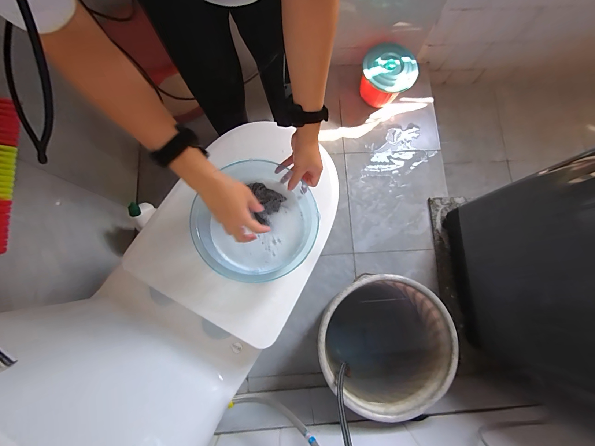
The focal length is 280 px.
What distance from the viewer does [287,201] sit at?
58.3cm

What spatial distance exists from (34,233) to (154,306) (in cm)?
33.6

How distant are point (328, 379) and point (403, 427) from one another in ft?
0.750

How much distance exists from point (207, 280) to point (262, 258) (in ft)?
0.387

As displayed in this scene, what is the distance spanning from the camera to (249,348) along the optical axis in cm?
59.8

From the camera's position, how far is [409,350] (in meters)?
1.015

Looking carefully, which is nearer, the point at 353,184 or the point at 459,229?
the point at 459,229

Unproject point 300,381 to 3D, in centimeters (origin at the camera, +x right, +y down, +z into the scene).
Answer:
(1.2, 54.0, 95.9)

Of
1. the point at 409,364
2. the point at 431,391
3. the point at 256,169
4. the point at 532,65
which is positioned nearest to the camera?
the point at 256,169

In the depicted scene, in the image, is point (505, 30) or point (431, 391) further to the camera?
point (505, 30)

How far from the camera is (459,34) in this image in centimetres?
108.6

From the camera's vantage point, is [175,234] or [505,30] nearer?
[175,234]

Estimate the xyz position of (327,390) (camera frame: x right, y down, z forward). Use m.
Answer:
(0.102, 0.570, 0.958)

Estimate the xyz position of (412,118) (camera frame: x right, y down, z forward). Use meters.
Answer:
(0.479, -0.437, 1.171)

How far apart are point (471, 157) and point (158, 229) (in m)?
1.414

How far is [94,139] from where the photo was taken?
31.79 inches

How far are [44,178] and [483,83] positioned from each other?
1817mm

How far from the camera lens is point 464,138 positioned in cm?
139.1

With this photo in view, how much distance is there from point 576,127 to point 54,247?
2239mm

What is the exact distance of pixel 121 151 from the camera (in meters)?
0.909

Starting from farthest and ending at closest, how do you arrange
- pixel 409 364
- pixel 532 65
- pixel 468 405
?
pixel 532 65 → pixel 409 364 → pixel 468 405

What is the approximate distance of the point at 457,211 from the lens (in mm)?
979

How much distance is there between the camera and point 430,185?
1117 mm
